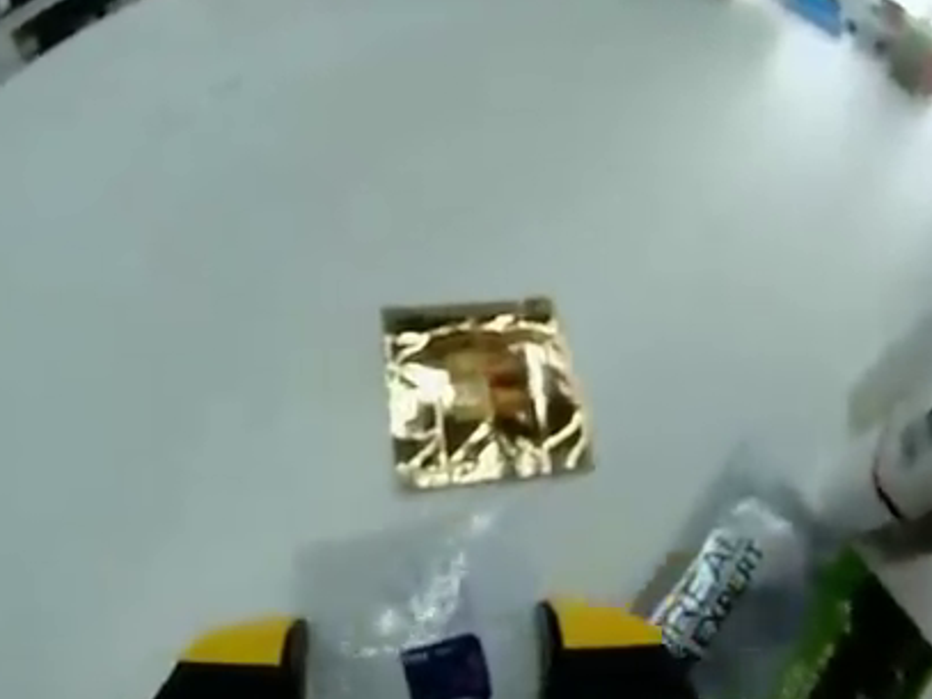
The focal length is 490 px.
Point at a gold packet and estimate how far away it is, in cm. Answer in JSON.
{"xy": [479, 377], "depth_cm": 15.9}
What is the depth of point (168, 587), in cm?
12.9
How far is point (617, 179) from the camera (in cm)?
20.7
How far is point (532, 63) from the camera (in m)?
0.271
